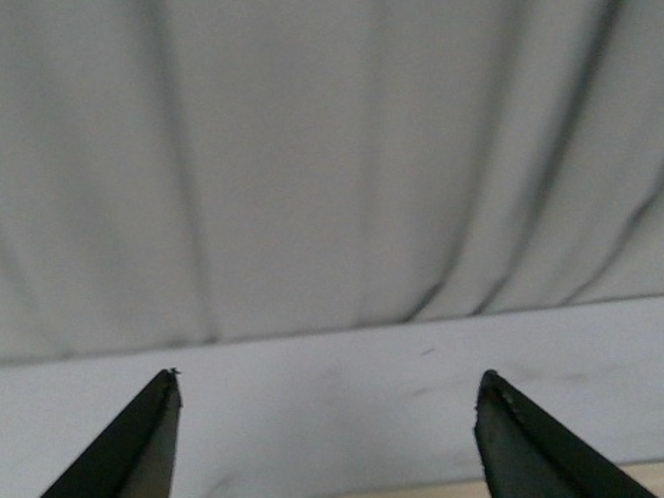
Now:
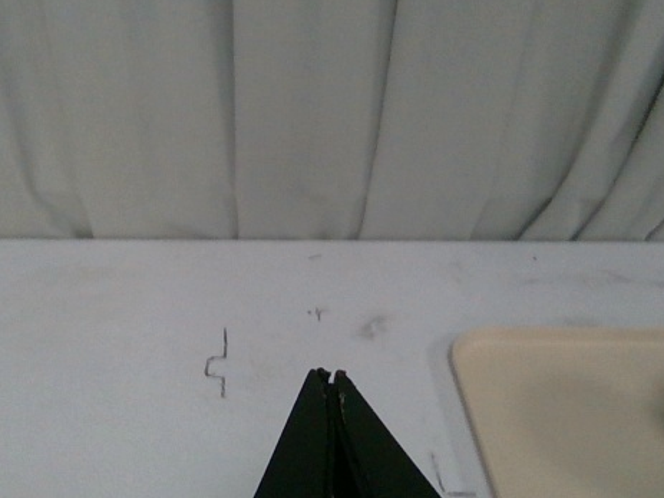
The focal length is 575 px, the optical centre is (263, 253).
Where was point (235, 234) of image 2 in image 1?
[67, 352]
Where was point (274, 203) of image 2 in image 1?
[98, 322]
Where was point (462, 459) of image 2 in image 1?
out of view
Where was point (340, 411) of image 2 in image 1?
on the gripper
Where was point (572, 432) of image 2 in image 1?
out of view
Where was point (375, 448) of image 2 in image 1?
on the gripper
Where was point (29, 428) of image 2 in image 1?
out of view
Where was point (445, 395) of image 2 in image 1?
out of view
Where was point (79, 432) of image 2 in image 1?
out of view
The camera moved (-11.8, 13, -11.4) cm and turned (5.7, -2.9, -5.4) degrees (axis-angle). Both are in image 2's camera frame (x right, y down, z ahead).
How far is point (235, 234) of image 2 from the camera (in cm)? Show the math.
Same point in image 1: (67, 352)
Lens distortion: small
With the camera's turn undone = (67, 352) rotated by (-5.7, 2.9, 5.4) degrees = (84, 392)
Shift in y = 392 − 234 = 158 px
Pixels from centre = 392 − 253 = 139 px
Depth = (focal length × move down − pixels from centre × move ahead) / shift = (575 × 13 − 139 × (-11.4)) / 158 = (7475 − (-1584.6)) / 158 = 9059.6 / 158 = 57.3 cm
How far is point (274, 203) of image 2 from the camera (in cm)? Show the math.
Same point in image 1: (98, 322)
Lens distortion: small
With the camera's turn undone = (98, 322) rotated by (-5.7, 2.9, 5.4) degrees = (118, 365)
Shift in y = 365 − 203 = 162 px
Pixels from centre = 365 − 253 = 112 px
Depth = (focal length × move down − pixels from centre × move ahead) / shift = (575 × 13 − 112 × (-11.4)) / 162 = (7475 − (-1276.8)) / 162 = 8751.8 / 162 = 54.0 cm
